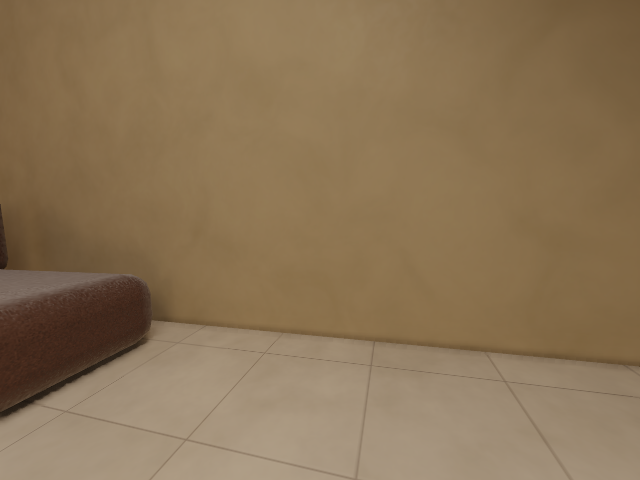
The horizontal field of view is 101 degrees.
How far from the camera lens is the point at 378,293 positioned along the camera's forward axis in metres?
1.305

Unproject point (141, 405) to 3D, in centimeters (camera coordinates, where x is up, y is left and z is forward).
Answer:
(-58.2, 62.8, 92.4)

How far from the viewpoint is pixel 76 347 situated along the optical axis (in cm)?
104.8

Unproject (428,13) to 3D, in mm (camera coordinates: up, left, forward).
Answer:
(973, -466, 1129)

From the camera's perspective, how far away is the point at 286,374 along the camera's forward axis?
42.47 inches

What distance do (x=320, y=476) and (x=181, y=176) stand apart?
1538 mm

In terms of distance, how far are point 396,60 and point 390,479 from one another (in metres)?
1.500

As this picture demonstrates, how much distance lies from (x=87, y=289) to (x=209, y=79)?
1197 millimetres

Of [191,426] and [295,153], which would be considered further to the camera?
[295,153]

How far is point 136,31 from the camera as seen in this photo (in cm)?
152.1

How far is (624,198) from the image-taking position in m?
1.018

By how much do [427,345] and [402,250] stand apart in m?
0.476

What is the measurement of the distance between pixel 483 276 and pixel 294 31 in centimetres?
146.3

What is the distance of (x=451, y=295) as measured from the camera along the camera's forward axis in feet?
3.992

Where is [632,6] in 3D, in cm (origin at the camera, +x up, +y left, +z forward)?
(85.1, -113.9, 95.8)

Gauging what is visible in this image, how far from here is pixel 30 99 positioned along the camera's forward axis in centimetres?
179.6

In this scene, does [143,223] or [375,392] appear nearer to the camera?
[375,392]

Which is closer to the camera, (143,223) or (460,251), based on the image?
(460,251)

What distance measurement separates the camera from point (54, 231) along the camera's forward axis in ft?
6.111

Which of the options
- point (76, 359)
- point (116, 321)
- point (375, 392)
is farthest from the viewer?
point (116, 321)

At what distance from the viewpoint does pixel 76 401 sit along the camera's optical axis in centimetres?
95.6

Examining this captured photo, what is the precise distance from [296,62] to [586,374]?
6.005 ft

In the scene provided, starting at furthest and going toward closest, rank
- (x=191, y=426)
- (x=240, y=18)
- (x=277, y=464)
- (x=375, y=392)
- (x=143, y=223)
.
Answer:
(x=143, y=223) → (x=240, y=18) → (x=375, y=392) → (x=191, y=426) → (x=277, y=464)
